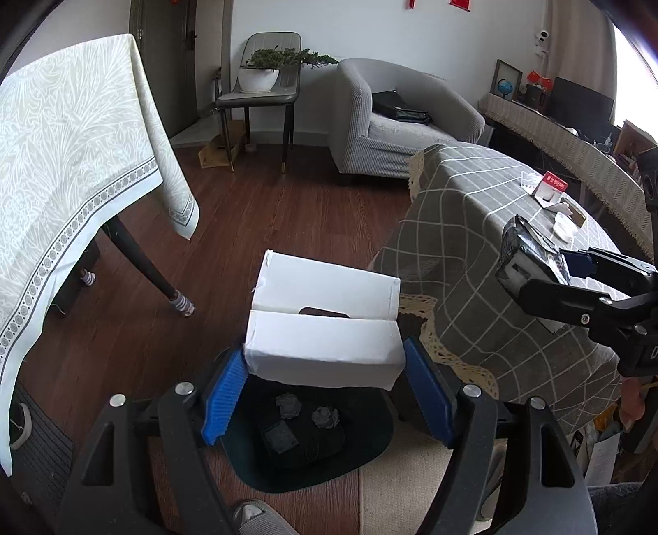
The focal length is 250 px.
ok so the surface at [472, 163] and the white folded cardboard box located at [324, 329], which one is further away from the camera in this shot
=> the surface at [472, 163]
Looking at this photo, what's the depth of the surface at [403, 61] in centimeters? Round it.
=> 113 centimeters
Guess how far the surface at [514, 392] is from the lens. (Unit: centimeters) Round it.
=> 18 centimeters
The white folded cardboard box located at [324, 329] is how far from the surface at [343, 360] in centimeters? Round it.
=> 2 centimeters
Depth to the surface at [154, 207], please. (Unit: centimeters) Round it.
=> 102 centimeters
Please report the distance between the lens and the surface at [463, 416]. (Unit: centimeters) Round it.
=> 6 centimeters
The surface at [472, 163] from the surface at [403, 61], distance in centimeters? Round it.
=> 146 centimeters
Compared to the surface at [343, 360], how much farther from the lens is the surface at [395, 127] in centimeters? Round it.
=> 85 centimeters
